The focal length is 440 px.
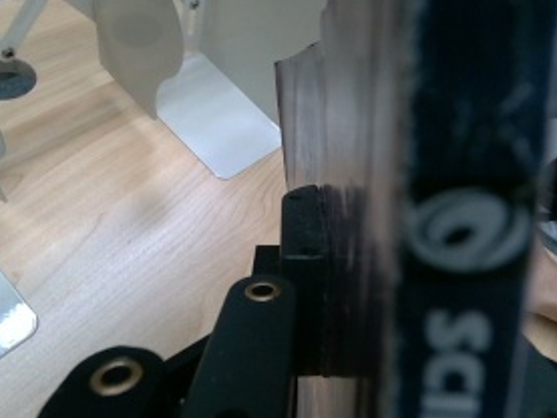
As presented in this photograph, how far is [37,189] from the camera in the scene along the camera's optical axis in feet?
1.036

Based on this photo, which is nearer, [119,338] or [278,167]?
[119,338]

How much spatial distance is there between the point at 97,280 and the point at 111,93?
172 millimetres

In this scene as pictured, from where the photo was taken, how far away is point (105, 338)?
0.908ft

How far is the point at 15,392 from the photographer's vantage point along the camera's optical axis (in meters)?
0.249

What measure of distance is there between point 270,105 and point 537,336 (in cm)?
30.4

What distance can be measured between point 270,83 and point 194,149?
0.091 m

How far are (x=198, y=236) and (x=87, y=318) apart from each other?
0.093 metres

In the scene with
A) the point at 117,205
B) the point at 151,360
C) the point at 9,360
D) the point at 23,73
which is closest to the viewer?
the point at 151,360

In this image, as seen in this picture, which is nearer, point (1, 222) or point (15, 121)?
point (1, 222)

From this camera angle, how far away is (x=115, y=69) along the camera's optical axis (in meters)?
0.351

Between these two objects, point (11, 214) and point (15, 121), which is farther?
point (15, 121)

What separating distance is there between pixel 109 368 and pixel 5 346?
245 millimetres

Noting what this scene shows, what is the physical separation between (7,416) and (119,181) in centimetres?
16.6

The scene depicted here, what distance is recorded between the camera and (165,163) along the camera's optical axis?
356 mm

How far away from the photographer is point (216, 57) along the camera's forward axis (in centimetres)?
42.2

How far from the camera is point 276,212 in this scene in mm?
361

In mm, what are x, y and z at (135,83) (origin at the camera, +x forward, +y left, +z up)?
(339, 111, 98)

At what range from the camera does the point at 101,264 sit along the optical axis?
300 millimetres

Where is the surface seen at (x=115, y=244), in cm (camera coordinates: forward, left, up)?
(31.0, 11.4, -2.5)

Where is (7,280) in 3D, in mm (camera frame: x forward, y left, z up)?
(278, 170, -45)

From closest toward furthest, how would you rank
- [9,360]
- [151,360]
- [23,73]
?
[151,360] < [9,360] < [23,73]

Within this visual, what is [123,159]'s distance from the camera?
34.8 centimetres
